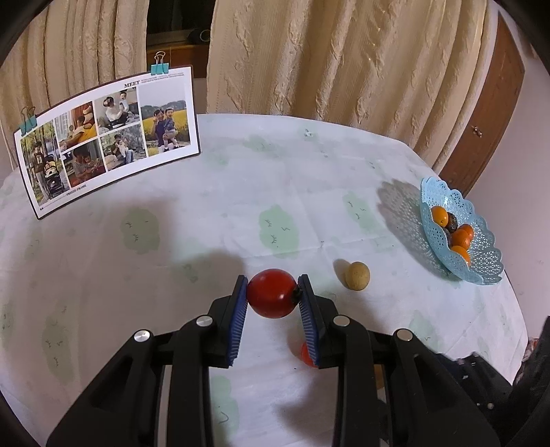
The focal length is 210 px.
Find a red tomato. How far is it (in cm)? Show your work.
Position in the image: (270, 292)
Edges: (272, 268), (272, 318)
Apparent span = 318 - 268 = 50 px
Physical span ~ 2.8 cm
Distance from the camera = focal length * physical span / apparent span = 210 * 2.8 / 50 = 11.8 cm
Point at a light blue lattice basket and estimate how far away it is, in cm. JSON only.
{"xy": [449, 199], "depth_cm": 29.9}
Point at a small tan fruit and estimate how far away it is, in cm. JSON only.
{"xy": [358, 273], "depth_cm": 18.6}
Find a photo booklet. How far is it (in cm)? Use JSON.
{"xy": [123, 128], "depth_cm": 20.9}
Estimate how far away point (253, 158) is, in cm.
31.2
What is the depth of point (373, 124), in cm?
74.3
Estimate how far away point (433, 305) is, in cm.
18.9
